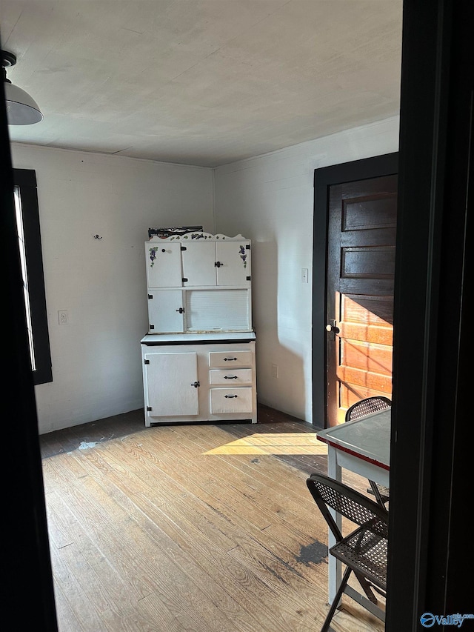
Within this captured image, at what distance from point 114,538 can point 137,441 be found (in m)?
1.18

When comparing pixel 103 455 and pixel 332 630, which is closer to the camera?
pixel 332 630

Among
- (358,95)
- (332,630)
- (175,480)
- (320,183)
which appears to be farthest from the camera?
(320,183)

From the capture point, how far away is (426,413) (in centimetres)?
75

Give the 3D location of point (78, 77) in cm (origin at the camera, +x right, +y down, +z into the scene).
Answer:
(-76, -115, 210)

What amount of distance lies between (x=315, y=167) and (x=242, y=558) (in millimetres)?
2799

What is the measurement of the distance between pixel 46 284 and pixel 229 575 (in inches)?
104

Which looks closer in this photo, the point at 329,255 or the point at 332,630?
the point at 332,630

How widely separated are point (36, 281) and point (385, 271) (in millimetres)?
2708

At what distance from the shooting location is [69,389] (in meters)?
3.83

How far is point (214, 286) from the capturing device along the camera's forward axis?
3.98 m

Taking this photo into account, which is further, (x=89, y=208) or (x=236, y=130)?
(x=89, y=208)

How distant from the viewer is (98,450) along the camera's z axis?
339 centimetres

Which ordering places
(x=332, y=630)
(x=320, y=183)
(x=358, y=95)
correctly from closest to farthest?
(x=332, y=630) → (x=358, y=95) → (x=320, y=183)

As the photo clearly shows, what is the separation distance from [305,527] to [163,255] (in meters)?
2.50

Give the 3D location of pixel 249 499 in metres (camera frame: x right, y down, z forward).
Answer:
(0.08, 1.13, 2.68)

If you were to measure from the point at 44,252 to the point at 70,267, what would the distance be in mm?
246

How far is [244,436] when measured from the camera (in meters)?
3.60

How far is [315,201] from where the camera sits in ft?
11.5

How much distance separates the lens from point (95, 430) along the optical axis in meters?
3.78

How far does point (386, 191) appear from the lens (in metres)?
3.00

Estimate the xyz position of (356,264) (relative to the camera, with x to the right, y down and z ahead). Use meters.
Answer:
(0.89, -0.38, 3.24)

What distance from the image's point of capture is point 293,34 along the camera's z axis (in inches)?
67.6
